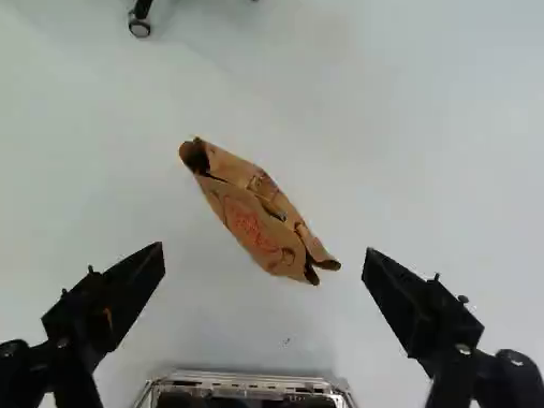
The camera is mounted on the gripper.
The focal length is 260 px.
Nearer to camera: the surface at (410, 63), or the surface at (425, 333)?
The surface at (425, 333).
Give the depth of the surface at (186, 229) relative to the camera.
~79.3 centimeters.
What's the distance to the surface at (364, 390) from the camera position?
~78.7 centimeters.
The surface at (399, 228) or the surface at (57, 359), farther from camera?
The surface at (399, 228).
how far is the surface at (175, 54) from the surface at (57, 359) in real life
~93.7 centimeters.
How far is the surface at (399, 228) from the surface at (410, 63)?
~53.9 centimeters.
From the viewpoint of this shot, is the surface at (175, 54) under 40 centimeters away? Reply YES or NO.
NO.
